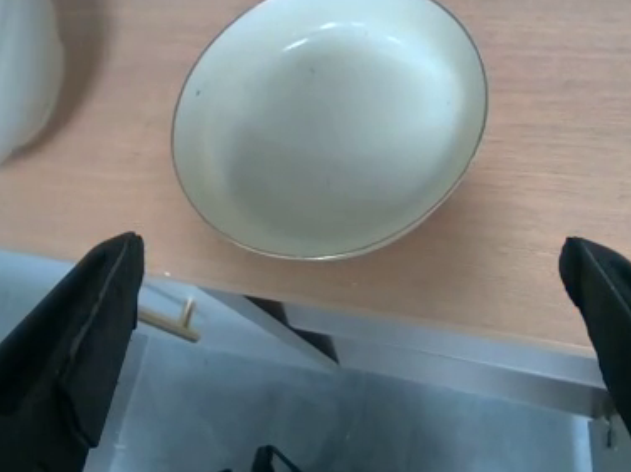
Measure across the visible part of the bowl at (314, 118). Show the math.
Actual span ≈ 14.7 cm
Edge pixels: (174, 118), (484, 118)
Span in the image = 484 - 174 = 310 px
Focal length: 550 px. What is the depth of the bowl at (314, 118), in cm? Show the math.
Distance = focal length · actual span / span in the image = 550 · 14.7 / 310 = 26.1 cm
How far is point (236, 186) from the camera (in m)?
0.274
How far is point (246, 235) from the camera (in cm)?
25.2
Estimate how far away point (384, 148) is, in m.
0.268
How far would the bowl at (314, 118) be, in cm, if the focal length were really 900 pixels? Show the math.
Distance = focal length · actual span / span in the image = 900 · 14.7 / 310 = 42.7 cm
